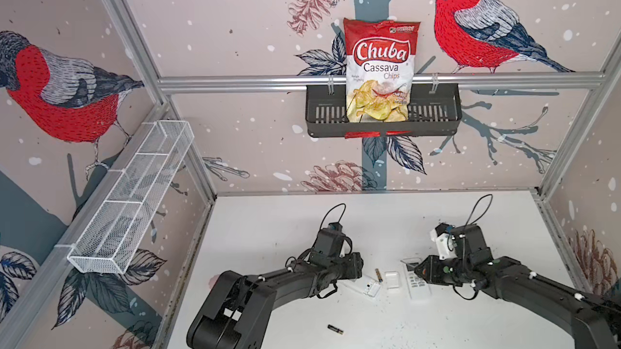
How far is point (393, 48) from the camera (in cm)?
84.2
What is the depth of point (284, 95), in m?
1.00
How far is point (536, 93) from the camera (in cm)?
100.7
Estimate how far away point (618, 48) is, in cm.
87.7
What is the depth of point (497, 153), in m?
1.17
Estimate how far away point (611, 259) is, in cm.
95.2
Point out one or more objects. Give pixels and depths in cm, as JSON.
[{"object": "white battery cover", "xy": [391, 279], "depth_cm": 101.3}, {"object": "red cassava chips bag", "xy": [380, 56], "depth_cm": 84.4}, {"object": "white wire mesh shelf", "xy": [127, 201], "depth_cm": 78.5}]
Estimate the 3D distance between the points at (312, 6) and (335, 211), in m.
0.50
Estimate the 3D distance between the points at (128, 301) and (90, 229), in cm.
25.2
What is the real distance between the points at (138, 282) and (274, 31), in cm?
72.6
